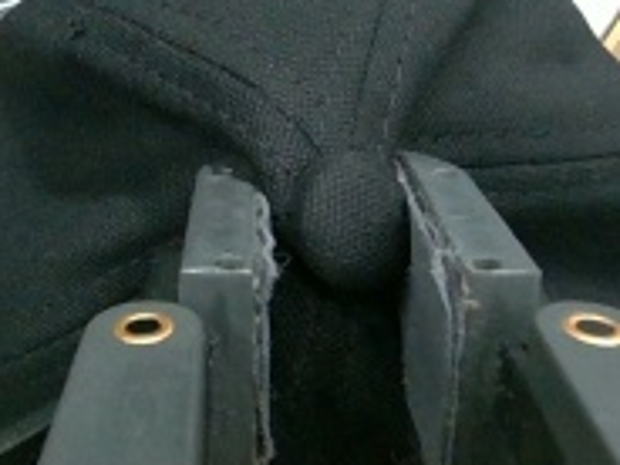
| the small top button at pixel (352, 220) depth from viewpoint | 95 mm |
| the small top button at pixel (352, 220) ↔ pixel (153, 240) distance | 37 mm |
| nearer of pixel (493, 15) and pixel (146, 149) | pixel (146, 149) |
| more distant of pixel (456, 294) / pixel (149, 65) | pixel (149, 65) |
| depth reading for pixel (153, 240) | 116 mm |
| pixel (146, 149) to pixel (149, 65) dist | 14 mm |
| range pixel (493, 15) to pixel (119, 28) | 70 mm |
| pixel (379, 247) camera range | 96 mm |
